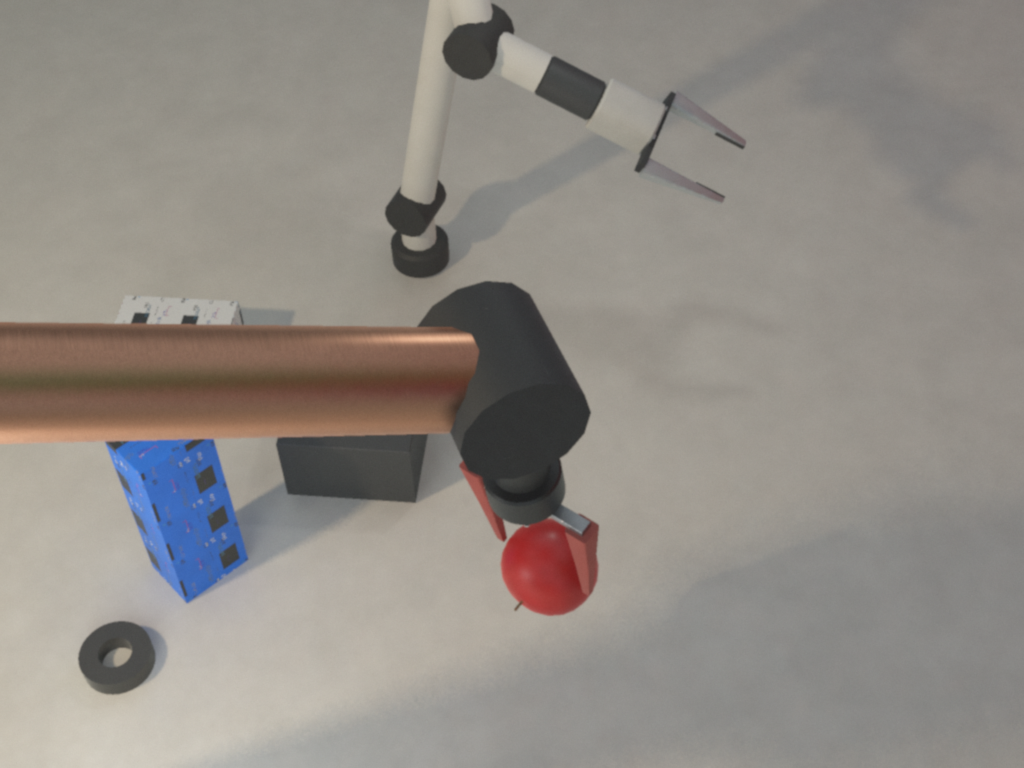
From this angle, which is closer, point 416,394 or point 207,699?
point 416,394

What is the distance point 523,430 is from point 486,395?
0.140 feet

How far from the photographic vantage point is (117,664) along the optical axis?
1.36 metres

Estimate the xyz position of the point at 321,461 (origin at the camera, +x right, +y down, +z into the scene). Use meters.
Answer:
(-0.192, 0.078, 1.440)

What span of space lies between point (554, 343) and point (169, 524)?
1.680ft

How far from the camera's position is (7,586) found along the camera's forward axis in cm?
142.4

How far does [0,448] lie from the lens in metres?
1.54

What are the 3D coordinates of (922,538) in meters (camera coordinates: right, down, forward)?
(0.413, 0.155, 1.436)

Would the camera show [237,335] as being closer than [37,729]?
Yes

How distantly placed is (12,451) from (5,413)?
770 mm

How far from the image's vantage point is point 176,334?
2.832 ft

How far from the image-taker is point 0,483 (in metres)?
1.51

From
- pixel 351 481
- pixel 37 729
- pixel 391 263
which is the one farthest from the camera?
pixel 391 263

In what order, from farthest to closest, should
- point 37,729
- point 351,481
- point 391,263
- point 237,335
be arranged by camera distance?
point 391,263
point 351,481
point 37,729
point 237,335

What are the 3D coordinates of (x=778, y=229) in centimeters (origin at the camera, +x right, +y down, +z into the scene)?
(32.4, -18.8, 173.6)

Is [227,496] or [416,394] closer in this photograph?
[416,394]

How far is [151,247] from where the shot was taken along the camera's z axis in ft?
5.71

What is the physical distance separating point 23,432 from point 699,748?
717 millimetres

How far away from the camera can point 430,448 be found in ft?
5.01

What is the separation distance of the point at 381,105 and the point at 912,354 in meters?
0.78

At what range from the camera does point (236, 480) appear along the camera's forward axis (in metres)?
1.50

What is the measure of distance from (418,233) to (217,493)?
0.44 metres

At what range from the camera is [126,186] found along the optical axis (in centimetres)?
181.6
